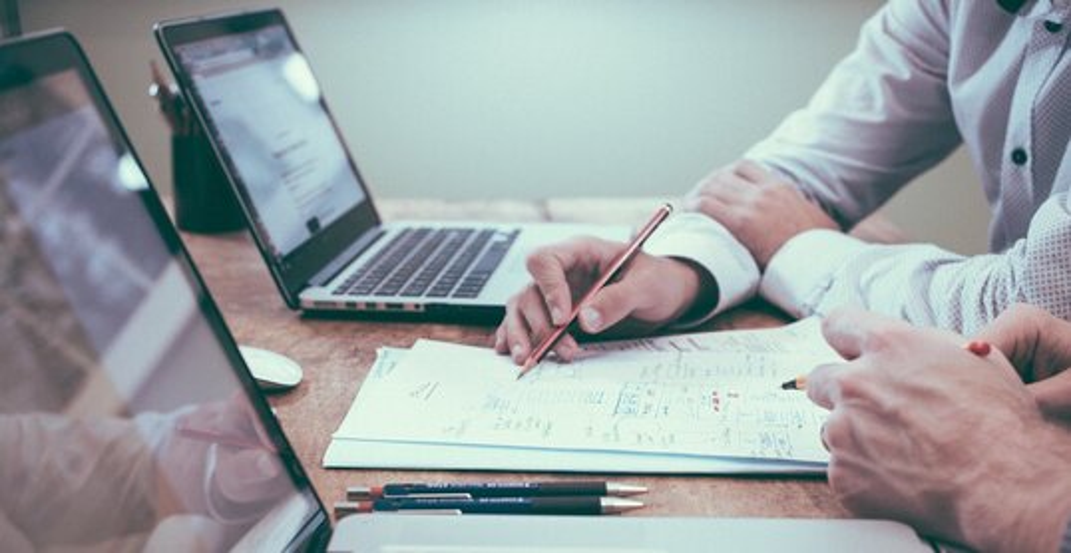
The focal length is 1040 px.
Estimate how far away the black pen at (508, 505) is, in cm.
59.9
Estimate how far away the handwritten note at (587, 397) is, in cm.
75.5
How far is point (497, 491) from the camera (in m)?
0.620
